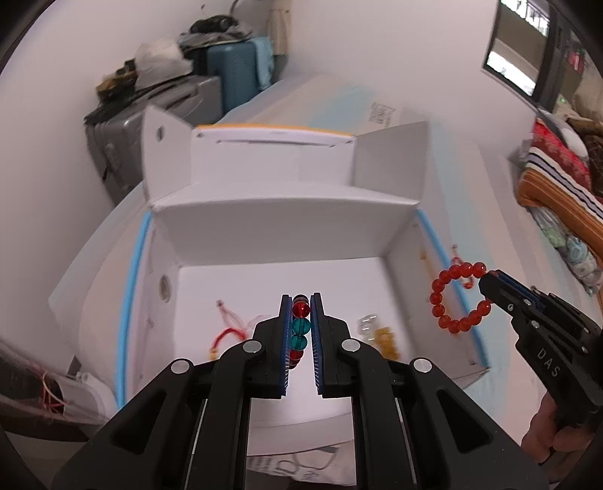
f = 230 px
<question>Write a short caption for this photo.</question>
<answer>A black gripper holds a beaded item over an open box while another gripper holds a red bracelet.</answer>
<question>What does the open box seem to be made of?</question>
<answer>It seems to be made of cardboard.</answer>
<question>camera to point 175,280 distance pls
Report lengths in meters. Digits only.</question>
<answer>0.282</answer>
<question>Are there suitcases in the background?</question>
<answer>Yes, at the upper left.</answer>
<question>Tell me how far into the scene the white box at 400,241 sits, measured from the camera. Report lengths in meters. Digits only.</question>
<answer>0.330</answer>
